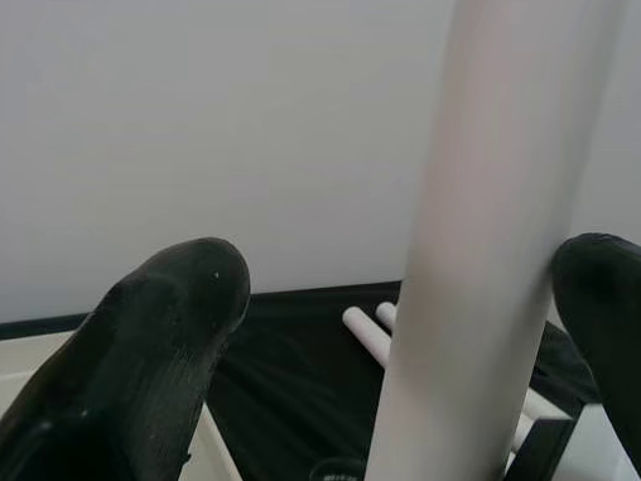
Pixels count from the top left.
> How far is the spot at pixel (584, 323) from where the picture was taken in centimetres? Answer in a sentence.
The depth is 8.5 centimetres.
> How far is the spot at pixel (117, 330) from where the picture was taken in centimetres? Answer in a sentence.
The depth is 6.6 centimetres.
> How far is the spot at pixel (419, 446) from where the picture was taken in centimetres? Answer in a sentence.
The depth is 10.3 centimetres.
